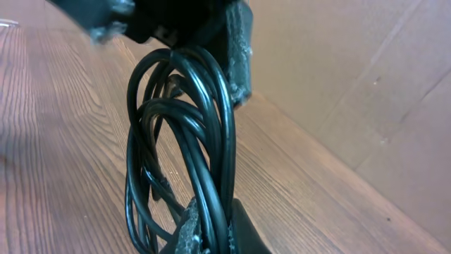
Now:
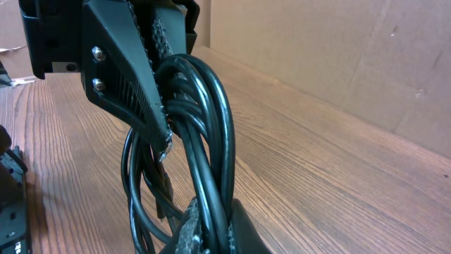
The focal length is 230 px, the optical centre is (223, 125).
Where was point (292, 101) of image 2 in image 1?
[272, 118]
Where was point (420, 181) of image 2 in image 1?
[367, 219]
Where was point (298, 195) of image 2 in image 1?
[259, 209]
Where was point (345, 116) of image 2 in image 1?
[316, 145]
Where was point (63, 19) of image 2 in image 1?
moved
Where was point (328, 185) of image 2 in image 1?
[288, 206]
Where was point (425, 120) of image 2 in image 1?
[383, 166]
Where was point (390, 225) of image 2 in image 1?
out of view
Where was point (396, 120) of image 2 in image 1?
[359, 160]
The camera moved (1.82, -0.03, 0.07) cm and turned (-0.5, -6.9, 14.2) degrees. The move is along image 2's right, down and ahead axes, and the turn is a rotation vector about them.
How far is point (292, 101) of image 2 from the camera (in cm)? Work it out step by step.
Same point in image 1: (272, 118)
Lens distortion: small
With the camera's turn undone = (272, 118) rotated by (0.5, 6.9, -14.2) degrees = (298, 100)
Shift in x = 298 - 292 = 6 px, too small to triangulate
Depth by eye ≈ 69.8 cm
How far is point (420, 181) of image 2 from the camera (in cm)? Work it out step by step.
Same point in image 1: (367, 219)
Lens distortion: small
With the camera's turn undone = (367, 219) rotated by (0.5, 6.9, -14.2) degrees = (429, 180)
Shift in x = 429 - 420 = 9 px, too small to triangulate
Depth by eye ≈ 45.1 cm
